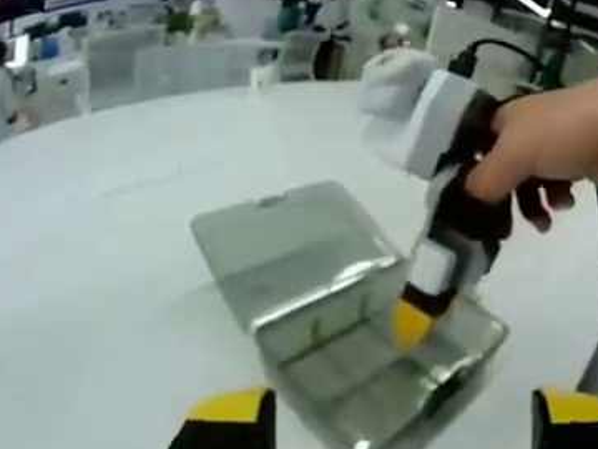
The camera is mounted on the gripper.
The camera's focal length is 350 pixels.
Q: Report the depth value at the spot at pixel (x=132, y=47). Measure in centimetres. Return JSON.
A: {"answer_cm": 148.5}
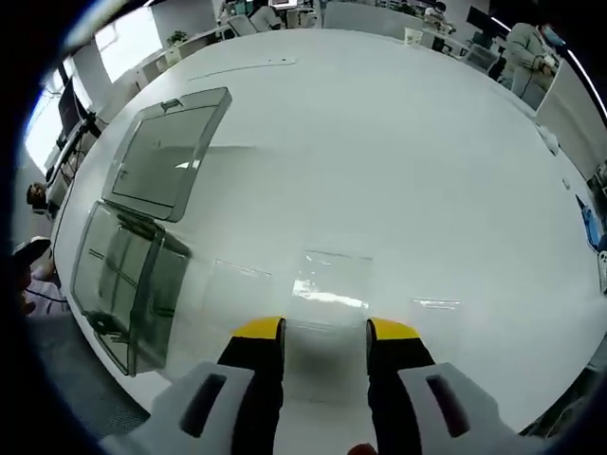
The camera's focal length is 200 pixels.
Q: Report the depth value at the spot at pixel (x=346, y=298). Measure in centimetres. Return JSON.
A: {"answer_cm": 12.8}
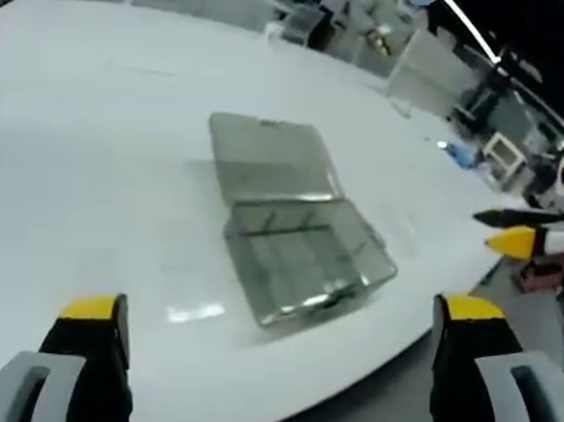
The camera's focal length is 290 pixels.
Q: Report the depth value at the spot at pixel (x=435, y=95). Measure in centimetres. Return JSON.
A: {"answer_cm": 133.6}
